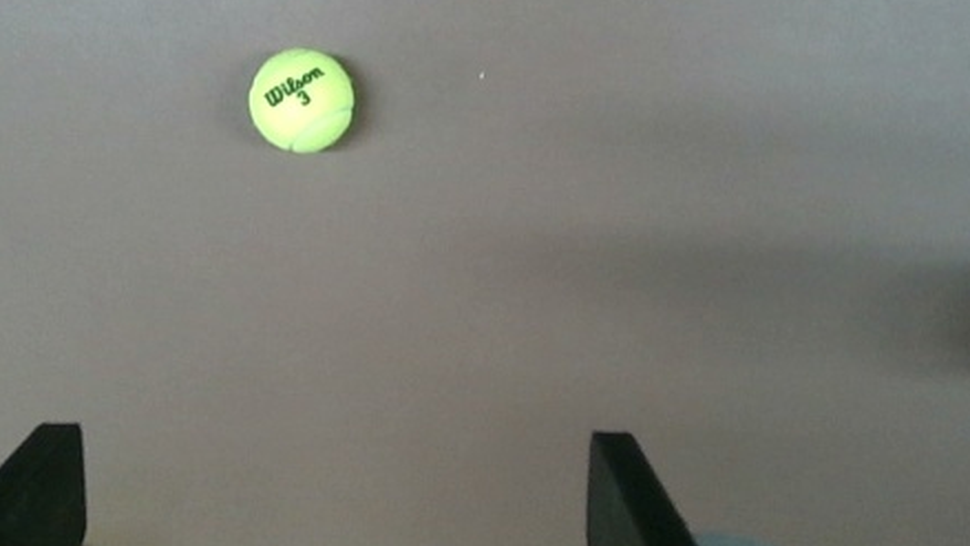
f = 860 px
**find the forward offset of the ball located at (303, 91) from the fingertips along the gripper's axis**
about 39.0 centimeters

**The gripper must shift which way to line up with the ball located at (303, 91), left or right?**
left

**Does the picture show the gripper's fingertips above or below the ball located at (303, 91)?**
below

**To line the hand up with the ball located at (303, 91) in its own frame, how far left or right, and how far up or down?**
4.6 centimeters to the left, 6.9 centimeters up

